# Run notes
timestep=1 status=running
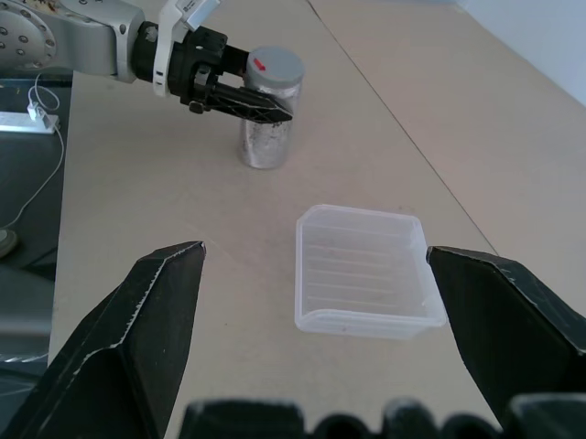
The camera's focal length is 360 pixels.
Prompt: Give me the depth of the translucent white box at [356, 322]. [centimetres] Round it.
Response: The image puts the translucent white box at [356, 322] at a depth of 29 centimetres.

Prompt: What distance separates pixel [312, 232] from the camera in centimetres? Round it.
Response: Pixel [312, 232] lies at roughly 35 centimetres from the camera.

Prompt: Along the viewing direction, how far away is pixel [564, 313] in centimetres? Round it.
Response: Looking through the camera, pixel [564, 313] is about 6 centimetres away.

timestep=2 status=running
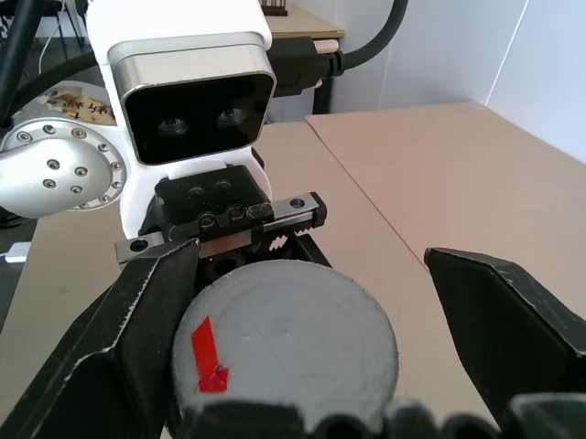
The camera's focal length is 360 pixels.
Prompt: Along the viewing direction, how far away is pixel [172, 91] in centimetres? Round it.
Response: The image puts pixel [172, 91] at a depth of 9 centimetres.

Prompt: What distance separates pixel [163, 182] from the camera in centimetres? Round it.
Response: In camera coordinates, pixel [163, 182] has a depth of 14 centimetres.

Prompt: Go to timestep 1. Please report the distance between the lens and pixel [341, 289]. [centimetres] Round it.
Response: The camera is separated from pixel [341, 289] by 31 centimetres.

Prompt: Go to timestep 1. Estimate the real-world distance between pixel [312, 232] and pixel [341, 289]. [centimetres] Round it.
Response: Straight-line distance, pixel [312, 232] to pixel [341, 289]: 6 centimetres.

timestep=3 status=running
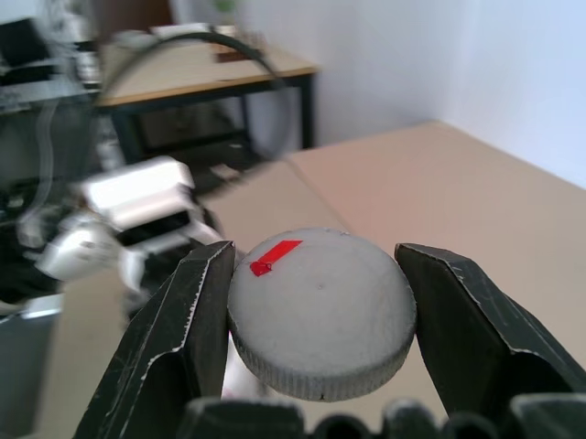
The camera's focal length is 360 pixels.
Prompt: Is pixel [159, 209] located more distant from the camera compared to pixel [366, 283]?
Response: Yep

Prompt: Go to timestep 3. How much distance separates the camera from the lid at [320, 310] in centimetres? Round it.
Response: Looking through the camera, the lid at [320, 310] is about 8 centimetres away.

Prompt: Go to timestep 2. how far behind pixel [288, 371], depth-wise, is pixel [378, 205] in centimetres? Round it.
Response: Pixel [378, 205] is farther from the camera than pixel [288, 371] by 42 centimetres.

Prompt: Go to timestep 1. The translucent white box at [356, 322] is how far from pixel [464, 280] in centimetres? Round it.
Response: Taking depth into account, pixel [464, 280] and the translucent white box at [356, 322] are 21 centimetres apart.

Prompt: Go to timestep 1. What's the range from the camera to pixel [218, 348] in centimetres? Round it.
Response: The estimated depth of pixel [218, 348] from the camera is 26 centimetres.

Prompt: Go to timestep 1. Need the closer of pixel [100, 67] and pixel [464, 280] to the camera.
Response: Of pixel [100, 67] and pixel [464, 280], the one in front from the camera's view is pixel [464, 280].

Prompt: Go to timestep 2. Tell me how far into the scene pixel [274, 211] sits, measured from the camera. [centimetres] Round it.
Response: Looking through the camera, pixel [274, 211] is about 13 centimetres away.

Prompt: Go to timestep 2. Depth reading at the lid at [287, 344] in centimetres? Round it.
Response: The lid at [287, 344] has a depth from the camera of 7 centimetres.

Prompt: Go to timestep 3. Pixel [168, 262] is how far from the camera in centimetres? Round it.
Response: Looking through the camera, pixel [168, 262] is about 20 centimetres away.

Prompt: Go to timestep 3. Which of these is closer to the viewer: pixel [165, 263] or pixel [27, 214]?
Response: When pixel [165, 263] and pixel [27, 214] are compared by distance to the camera, the closer is pixel [165, 263].

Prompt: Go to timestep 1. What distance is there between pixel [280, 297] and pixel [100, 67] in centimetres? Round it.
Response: Straight-line distance, pixel [280, 297] to pixel [100, 67]: 25 centimetres.

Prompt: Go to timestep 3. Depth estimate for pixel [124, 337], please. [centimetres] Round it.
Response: Pixel [124, 337] appears at a camera distance of 6 centimetres.

